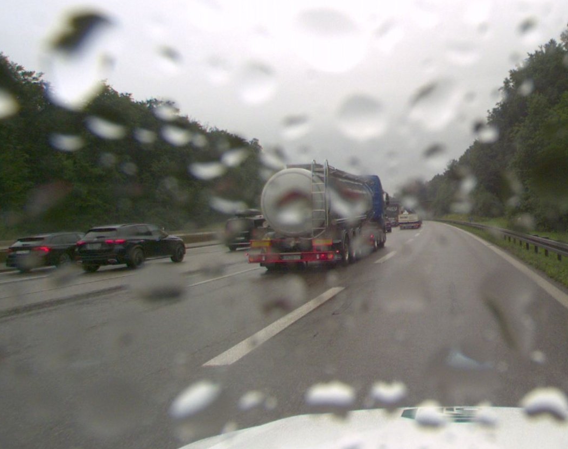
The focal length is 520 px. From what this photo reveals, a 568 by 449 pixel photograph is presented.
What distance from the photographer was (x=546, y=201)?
3759cm

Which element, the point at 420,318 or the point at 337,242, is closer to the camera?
the point at 420,318

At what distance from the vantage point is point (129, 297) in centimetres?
1250

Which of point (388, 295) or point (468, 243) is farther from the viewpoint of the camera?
point (468, 243)

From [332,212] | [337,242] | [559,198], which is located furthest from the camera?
[559,198]

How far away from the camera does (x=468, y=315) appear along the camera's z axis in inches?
288

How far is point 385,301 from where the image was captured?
9.32m

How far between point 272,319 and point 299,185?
24.3 feet

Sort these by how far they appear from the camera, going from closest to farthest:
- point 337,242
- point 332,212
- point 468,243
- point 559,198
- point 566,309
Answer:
1. point 566,309
2. point 337,242
3. point 332,212
4. point 468,243
5. point 559,198

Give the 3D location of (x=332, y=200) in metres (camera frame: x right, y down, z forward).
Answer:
(1.49, -0.71, 15.70)

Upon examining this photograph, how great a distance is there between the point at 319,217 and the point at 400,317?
7.89 meters

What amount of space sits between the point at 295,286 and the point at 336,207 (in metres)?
4.64

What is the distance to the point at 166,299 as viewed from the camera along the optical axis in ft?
37.9

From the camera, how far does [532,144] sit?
4488 centimetres

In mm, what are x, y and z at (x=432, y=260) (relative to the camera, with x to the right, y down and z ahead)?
(4924, 1203, 16952)

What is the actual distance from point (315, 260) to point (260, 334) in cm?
787

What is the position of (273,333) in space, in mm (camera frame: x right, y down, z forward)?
(-78, 1411, 7220)

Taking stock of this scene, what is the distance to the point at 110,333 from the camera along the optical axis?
8.30 metres

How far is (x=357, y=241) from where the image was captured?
60.3 feet

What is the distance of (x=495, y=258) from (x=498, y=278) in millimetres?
5562

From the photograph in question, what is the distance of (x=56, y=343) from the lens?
796cm

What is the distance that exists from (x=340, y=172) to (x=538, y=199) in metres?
29.3

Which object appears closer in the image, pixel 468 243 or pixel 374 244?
pixel 374 244
